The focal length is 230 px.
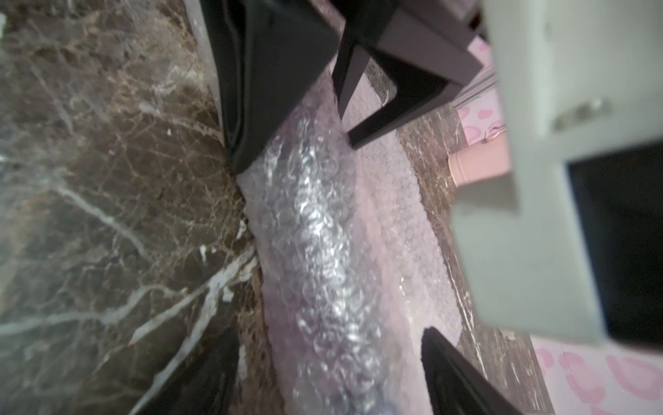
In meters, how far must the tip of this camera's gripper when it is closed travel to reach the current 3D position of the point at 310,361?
0.013

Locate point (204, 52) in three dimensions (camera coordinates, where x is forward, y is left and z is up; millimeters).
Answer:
(140, 75, 88)

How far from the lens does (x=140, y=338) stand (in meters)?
0.084

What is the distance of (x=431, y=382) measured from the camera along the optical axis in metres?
0.086

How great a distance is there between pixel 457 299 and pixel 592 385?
40.4 cm

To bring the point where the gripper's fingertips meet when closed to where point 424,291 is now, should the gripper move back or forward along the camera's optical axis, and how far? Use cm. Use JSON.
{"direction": "forward", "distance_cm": 13.5}

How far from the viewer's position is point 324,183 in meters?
0.105

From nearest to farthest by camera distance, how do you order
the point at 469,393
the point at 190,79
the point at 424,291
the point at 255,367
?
the point at 469,393 → the point at 255,367 → the point at 190,79 → the point at 424,291

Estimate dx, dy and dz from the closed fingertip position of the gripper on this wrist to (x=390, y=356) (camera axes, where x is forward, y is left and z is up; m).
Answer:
(0.003, -0.025, -0.008)

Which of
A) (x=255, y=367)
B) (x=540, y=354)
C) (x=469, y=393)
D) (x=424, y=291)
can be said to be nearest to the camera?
(x=469, y=393)

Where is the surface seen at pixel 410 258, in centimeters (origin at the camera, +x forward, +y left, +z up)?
(23.0, -8.0, -4.6)

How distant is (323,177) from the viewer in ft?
0.344

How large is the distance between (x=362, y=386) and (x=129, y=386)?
0.272ft

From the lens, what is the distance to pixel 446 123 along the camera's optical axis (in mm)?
518

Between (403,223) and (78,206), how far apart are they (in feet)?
0.763

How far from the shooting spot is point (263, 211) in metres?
0.110

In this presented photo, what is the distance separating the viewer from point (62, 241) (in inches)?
3.09

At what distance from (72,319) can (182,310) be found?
31 mm

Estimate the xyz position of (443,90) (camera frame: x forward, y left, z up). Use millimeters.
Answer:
(93, -46, 44)

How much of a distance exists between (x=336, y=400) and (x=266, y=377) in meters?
0.037

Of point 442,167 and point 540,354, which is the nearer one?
point 442,167

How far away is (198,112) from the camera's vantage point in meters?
0.126

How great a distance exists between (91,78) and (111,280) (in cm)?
8.0

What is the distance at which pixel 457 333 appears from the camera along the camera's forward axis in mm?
251

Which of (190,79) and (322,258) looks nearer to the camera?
(322,258)

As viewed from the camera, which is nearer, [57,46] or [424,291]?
[57,46]

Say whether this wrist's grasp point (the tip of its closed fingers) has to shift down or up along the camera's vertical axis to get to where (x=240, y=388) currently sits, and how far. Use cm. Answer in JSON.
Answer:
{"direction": "down", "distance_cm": 2.2}
